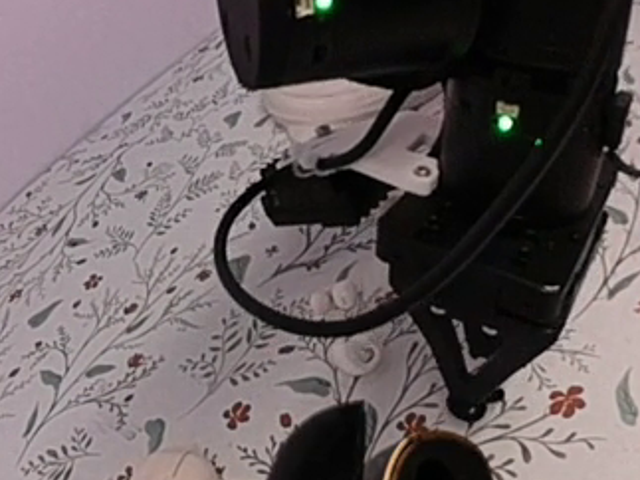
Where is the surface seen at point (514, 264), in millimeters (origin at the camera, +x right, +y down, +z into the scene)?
(60, 7, 203)

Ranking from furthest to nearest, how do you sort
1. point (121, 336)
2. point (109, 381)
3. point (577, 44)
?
point (121, 336) > point (109, 381) > point (577, 44)

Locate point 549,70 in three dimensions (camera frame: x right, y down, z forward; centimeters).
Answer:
(6.5, -4.8, 17.9)

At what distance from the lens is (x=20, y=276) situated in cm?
53.2

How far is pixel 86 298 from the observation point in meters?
0.47

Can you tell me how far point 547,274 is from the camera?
7.87 inches

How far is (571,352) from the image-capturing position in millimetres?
311

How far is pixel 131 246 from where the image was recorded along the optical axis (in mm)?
511

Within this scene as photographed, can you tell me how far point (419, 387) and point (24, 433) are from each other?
24.5cm

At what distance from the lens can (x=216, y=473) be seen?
321mm

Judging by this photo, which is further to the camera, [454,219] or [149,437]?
[149,437]

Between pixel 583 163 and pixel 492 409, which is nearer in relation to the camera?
pixel 583 163

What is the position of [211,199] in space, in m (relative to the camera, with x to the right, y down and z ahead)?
(-0.085, -0.032, 0.523)

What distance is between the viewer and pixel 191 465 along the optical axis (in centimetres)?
30.4

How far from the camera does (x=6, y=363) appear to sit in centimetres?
44.4

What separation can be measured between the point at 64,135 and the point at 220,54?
21.0 cm

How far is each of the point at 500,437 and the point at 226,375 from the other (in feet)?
0.52

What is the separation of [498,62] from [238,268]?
0.948 feet

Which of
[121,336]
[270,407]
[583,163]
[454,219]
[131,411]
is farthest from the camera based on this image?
[121,336]

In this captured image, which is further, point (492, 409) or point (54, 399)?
point (54, 399)

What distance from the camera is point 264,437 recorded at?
13.03 inches

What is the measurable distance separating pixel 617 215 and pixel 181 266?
0.953ft

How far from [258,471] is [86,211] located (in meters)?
0.35
